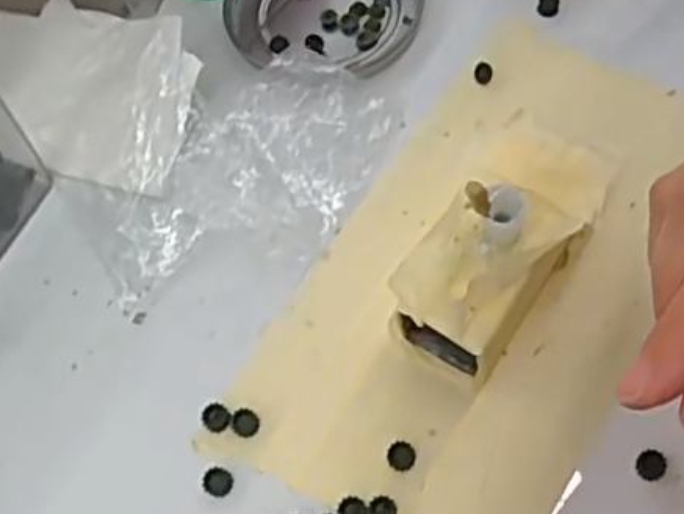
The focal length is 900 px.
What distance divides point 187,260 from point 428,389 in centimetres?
9.6

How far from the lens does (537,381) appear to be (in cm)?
28.7

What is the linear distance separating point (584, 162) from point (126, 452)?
0.174m

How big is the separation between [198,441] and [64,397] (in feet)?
0.162

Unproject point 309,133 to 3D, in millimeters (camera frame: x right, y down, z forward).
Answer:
(-12, -45, 327)

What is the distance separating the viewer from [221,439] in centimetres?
29.0

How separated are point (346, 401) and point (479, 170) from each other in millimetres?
86

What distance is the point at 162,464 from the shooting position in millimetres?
290

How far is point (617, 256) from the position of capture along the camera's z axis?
304 millimetres

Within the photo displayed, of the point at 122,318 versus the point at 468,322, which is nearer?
the point at 468,322

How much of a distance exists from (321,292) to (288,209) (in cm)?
3.3

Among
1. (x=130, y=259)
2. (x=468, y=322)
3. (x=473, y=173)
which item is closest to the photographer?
(x=468, y=322)

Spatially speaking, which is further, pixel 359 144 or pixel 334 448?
pixel 359 144

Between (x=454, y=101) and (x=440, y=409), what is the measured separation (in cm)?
12.1

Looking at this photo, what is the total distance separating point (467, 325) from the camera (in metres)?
0.262

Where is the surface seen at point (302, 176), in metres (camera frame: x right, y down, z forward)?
(-0.014, -0.029, 0.324)

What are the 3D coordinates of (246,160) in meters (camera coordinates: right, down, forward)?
(-0.034, -0.035, 0.324)

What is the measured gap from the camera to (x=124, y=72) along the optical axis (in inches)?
13.40

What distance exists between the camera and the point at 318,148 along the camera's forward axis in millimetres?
327

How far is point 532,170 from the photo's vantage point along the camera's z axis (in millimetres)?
285

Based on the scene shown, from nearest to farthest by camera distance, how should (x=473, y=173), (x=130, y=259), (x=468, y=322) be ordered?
(x=468, y=322) < (x=473, y=173) < (x=130, y=259)

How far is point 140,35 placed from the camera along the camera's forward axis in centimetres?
34.0
